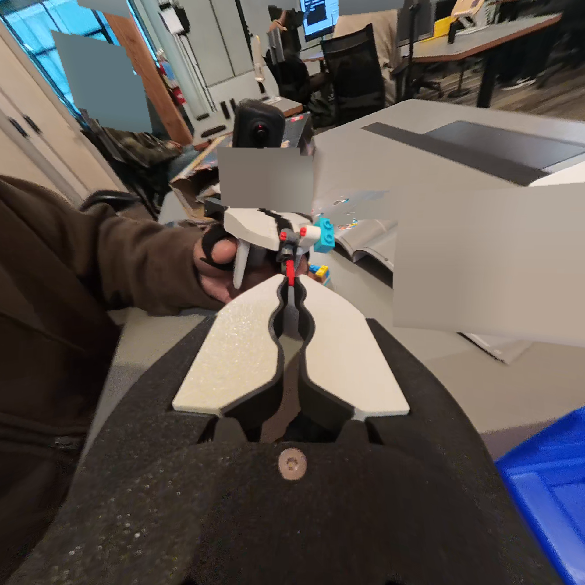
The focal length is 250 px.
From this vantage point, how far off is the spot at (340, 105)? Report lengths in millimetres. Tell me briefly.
The depth of the spot at (340, 105) is 2001 mm.
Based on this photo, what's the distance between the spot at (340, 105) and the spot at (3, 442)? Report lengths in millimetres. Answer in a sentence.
In the real scene, the spot at (340, 105) and the spot at (3, 442) are separated by 2518 mm, point to point.
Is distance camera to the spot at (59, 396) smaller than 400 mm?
yes
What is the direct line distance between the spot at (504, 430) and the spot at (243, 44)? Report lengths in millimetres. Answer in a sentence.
The estimated distance from the spot at (243, 44) to the spot at (504, 430) is 6773 mm.
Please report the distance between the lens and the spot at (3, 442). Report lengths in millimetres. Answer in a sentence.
Looking through the camera, the spot at (3, 442) is about 179 mm away.
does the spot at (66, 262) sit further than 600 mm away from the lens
no
